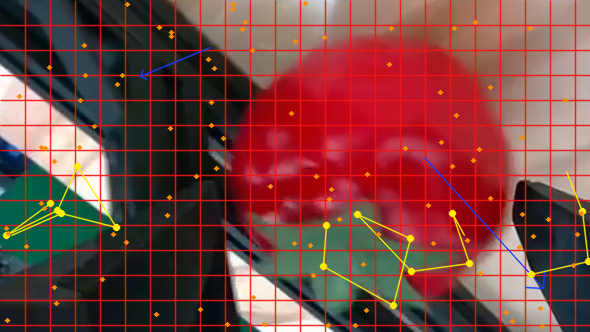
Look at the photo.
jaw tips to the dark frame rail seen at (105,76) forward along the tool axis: 32 mm
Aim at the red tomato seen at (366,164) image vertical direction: up
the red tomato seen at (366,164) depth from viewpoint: 88 mm
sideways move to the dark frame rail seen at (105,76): left: 76 mm
